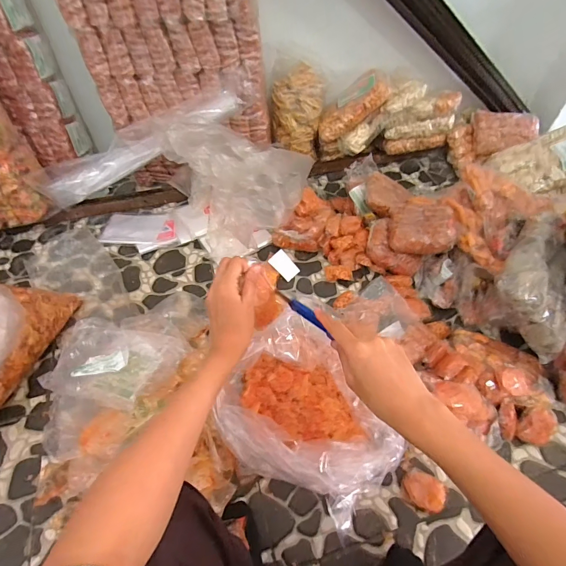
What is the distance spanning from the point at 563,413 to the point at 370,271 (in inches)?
19.81

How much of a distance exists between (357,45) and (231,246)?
0.728 metres

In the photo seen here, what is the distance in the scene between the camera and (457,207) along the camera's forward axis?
0.886 m

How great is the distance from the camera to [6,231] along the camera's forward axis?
1003 mm

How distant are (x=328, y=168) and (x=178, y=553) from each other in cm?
110.5

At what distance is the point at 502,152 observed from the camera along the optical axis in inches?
42.86

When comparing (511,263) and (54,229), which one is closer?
(511,263)

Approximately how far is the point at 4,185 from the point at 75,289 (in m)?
0.298

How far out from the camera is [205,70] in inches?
35.66

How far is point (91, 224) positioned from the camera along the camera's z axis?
103.9 cm

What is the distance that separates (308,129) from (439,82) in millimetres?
445

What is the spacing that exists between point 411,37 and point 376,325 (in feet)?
2.843

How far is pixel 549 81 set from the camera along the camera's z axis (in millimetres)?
1110

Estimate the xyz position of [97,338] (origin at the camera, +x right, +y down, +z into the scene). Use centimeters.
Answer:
(-33.1, 9.8, 62.2)

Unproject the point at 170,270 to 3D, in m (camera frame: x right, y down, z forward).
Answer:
(-0.308, -0.035, 0.954)

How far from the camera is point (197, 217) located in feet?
3.327

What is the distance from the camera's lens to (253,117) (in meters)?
1.021

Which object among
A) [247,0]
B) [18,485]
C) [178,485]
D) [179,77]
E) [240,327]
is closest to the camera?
[178,485]

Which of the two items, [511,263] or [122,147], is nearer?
[511,263]

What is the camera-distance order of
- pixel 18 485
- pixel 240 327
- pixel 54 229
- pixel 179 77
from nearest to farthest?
1. pixel 240 327
2. pixel 18 485
3. pixel 179 77
4. pixel 54 229

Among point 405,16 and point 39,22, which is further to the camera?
point 405,16

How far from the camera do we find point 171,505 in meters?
0.287

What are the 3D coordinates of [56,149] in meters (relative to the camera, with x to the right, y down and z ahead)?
(-0.653, -0.383, 1.006)
